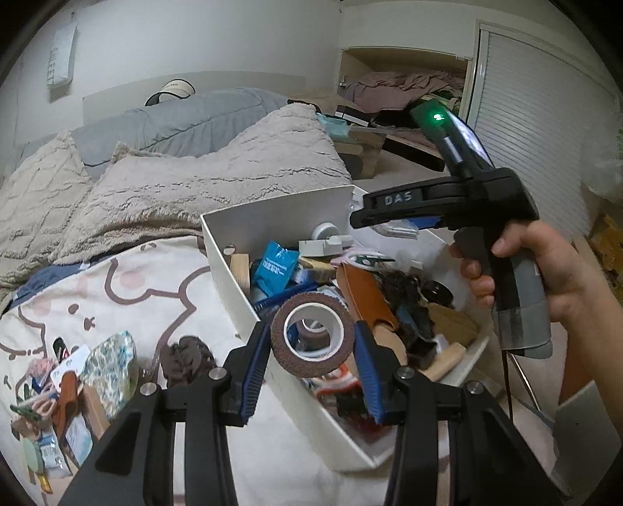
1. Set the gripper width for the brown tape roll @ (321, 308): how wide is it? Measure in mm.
40 mm
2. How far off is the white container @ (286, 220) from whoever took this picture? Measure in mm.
359 mm
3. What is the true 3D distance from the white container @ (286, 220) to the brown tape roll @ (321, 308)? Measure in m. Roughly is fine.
0.26 m
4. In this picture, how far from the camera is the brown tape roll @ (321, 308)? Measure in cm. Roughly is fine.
12 cm
